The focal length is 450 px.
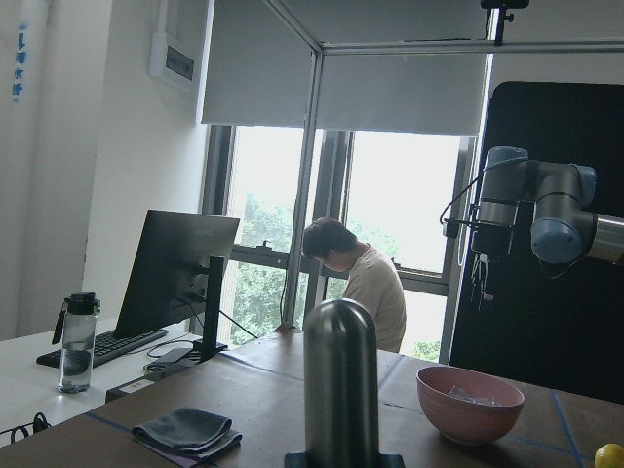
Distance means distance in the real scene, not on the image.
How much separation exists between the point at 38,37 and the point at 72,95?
1.000 ft

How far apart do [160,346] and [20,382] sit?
0.437 metres

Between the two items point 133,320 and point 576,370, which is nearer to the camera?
point 133,320

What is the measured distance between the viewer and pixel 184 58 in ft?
8.718

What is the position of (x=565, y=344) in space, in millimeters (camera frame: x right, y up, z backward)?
(1155, -493, -2064)

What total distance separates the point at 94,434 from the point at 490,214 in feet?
2.608

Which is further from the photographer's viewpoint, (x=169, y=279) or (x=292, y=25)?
(x=292, y=25)

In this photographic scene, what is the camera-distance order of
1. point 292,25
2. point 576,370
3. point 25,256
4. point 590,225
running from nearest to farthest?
point 590,225
point 292,25
point 576,370
point 25,256

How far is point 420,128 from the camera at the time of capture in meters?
2.488

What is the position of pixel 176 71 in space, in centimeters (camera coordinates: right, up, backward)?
(-78.2, 95.2, -261.5)

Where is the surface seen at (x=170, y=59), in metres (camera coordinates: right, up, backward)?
(-0.798, 0.991, -2.542)

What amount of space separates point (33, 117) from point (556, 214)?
237.3 cm

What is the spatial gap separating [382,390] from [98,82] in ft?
6.436

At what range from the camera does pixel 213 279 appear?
1301mm

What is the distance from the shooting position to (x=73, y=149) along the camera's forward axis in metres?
2.228

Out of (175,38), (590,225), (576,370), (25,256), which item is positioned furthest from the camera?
(175,38)

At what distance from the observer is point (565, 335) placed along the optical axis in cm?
206.5

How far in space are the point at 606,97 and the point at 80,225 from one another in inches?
101.46

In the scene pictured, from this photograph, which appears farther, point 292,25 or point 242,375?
point 292,25

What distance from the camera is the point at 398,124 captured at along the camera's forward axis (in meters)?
2.529

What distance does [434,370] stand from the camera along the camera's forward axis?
95.2 centimetres

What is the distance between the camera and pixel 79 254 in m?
2.252

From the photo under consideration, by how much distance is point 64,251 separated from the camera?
2.278 meters
